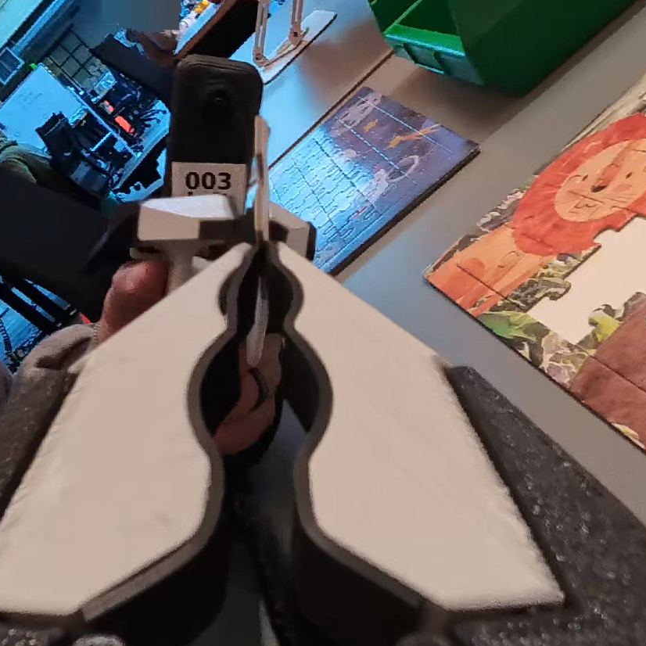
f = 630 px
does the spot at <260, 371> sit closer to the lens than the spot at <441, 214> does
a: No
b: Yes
b

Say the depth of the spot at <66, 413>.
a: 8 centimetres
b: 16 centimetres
a

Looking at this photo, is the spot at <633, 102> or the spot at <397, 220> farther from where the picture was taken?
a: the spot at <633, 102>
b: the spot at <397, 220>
b

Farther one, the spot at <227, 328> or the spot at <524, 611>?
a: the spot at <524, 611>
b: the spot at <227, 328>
b

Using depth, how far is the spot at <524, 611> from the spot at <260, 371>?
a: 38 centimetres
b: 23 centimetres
b

